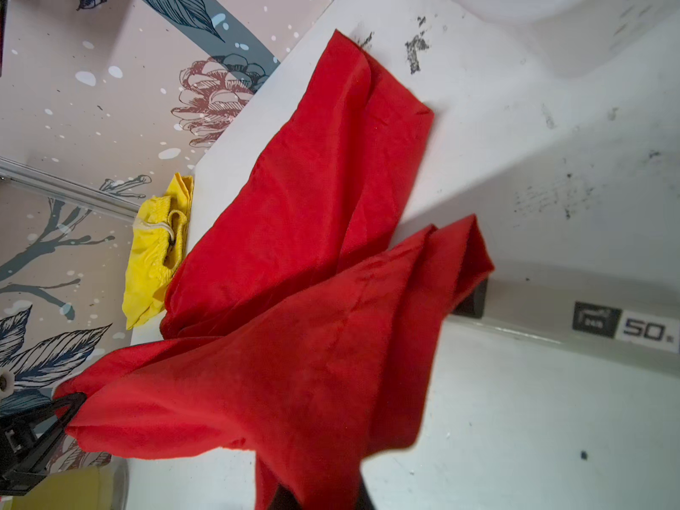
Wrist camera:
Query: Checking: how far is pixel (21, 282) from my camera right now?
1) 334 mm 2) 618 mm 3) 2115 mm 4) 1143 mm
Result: 2) 618 mm
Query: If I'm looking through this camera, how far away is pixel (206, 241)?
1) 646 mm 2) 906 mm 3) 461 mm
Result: 3) 461 mm
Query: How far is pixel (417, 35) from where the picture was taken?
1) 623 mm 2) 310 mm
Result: 2) 310 mm
